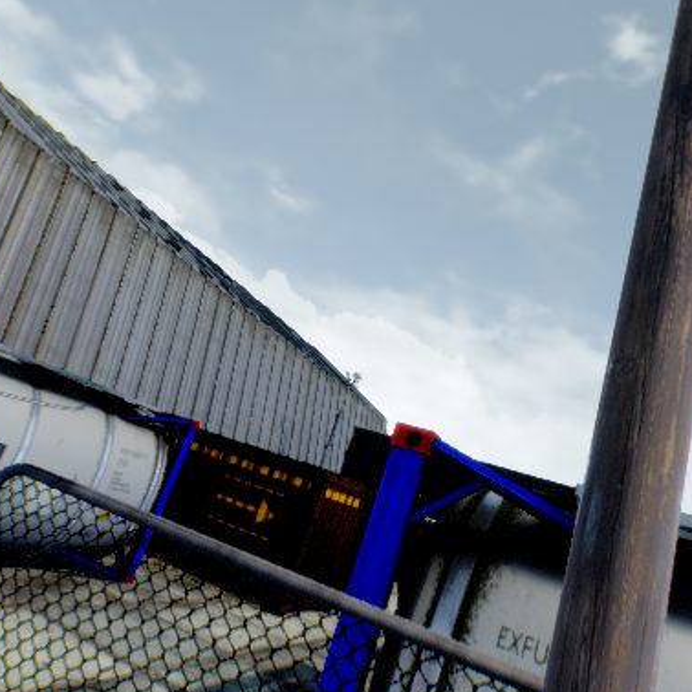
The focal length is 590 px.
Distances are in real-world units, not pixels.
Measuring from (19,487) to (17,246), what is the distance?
676 inches

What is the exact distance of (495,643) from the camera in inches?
116

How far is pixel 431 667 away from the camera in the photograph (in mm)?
2972

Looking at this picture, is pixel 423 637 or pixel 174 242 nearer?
pixel 423 637

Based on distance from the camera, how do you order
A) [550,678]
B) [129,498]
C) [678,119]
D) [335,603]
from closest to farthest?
[550,678], [678,119], [335,603], [129,498]

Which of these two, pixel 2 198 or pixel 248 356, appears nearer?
pixel 2 198

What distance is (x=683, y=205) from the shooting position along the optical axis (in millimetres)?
1442

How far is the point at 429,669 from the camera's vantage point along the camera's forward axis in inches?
117

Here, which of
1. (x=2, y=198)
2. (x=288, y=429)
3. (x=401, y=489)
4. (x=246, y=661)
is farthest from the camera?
(x=288, y=429)

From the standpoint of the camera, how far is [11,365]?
889cm

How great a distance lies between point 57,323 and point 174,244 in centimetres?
1213

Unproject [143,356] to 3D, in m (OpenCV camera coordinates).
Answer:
(-9.65, 0.38, 29.17)

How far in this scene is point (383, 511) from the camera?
3.26 m

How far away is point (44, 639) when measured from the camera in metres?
7.36

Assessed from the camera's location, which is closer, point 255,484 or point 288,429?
point 255,484

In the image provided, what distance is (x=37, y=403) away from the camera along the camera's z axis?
8933 millimetres

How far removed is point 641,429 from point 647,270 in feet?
1.36

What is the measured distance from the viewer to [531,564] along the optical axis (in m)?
3.17

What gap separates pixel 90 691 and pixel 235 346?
99.9ft

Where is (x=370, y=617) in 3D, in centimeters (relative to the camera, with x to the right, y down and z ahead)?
(11, 105, 237)

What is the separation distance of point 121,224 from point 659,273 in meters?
29.2

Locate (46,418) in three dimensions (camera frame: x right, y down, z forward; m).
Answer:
(-4.36, 1.02, 9.05)

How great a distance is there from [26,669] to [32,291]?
19990mm
